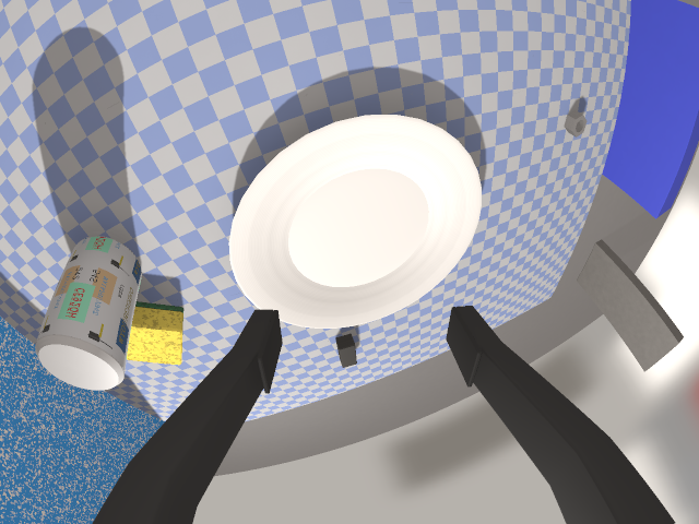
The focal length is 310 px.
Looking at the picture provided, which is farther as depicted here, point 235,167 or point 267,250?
point 267,250

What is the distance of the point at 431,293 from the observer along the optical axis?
0.404 metres

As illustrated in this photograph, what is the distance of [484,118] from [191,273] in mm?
306

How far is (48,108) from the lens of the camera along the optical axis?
0.395 ft

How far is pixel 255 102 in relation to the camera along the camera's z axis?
0.596ft

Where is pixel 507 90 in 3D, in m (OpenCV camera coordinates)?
(0.143, -0.156, 0.223)

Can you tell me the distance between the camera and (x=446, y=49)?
0.187 metres

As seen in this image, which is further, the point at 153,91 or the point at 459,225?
the point at 459,225

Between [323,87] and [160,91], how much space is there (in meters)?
0.113

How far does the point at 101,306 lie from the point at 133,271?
0.189ft

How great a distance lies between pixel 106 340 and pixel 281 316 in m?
0.180

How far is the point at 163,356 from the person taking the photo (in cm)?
28.4

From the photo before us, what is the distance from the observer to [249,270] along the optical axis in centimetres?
26.0

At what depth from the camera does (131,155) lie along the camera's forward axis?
173mm

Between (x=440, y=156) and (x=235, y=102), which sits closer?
(x=235, y=102)

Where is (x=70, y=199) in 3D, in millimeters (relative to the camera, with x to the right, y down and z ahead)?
(-224, -50, 171)

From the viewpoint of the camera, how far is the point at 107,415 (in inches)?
14.82
